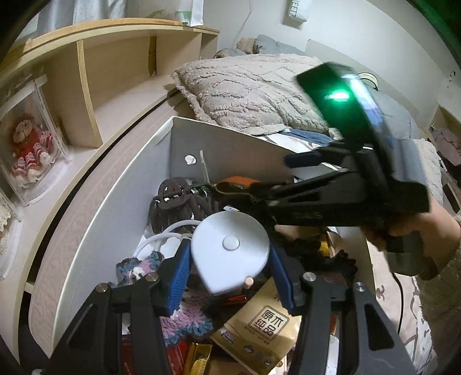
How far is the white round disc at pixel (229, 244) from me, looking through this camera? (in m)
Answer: 0.105 metres
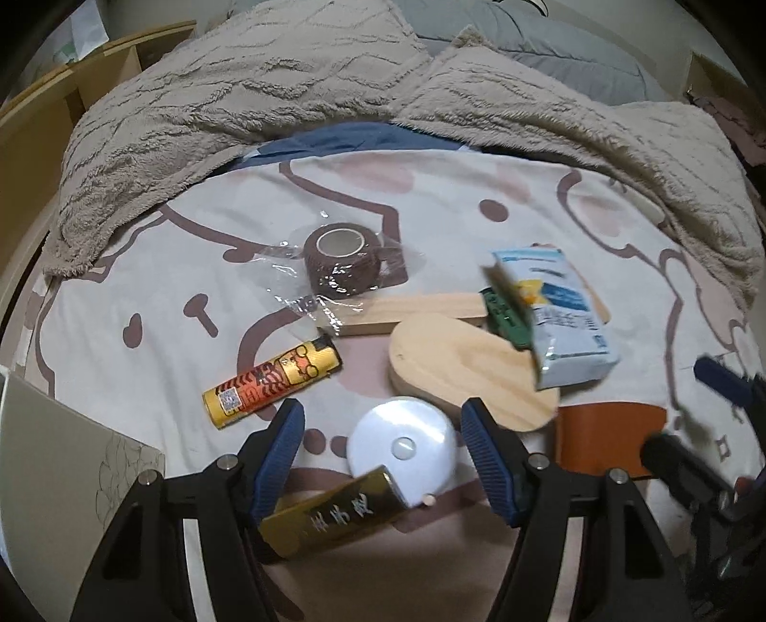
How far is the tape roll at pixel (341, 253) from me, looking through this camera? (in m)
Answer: 0.168 metres
